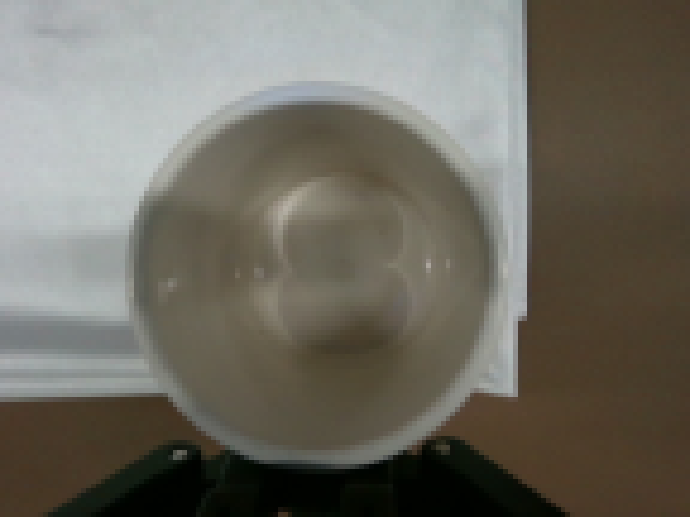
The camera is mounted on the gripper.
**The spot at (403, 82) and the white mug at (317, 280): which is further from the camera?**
spot at (403, 82)

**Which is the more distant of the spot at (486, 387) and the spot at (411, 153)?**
spot at (486, 387)

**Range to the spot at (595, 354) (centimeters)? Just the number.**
23.9

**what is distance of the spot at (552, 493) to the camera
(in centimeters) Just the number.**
24.7

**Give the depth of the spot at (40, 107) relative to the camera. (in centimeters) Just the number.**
23.6

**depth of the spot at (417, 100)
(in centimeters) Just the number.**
22.5

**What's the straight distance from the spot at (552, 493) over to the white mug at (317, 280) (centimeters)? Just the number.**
19.7

